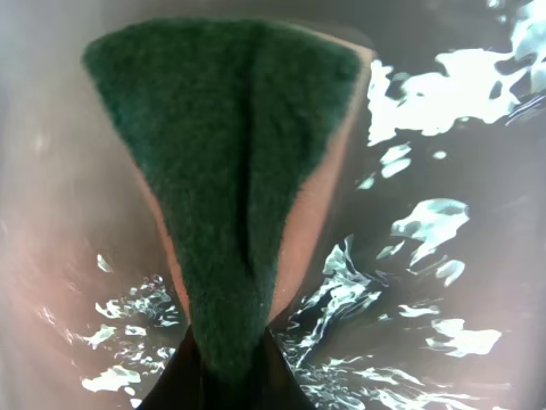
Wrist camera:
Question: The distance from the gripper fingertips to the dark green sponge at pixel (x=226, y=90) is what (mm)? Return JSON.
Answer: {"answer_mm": 61}

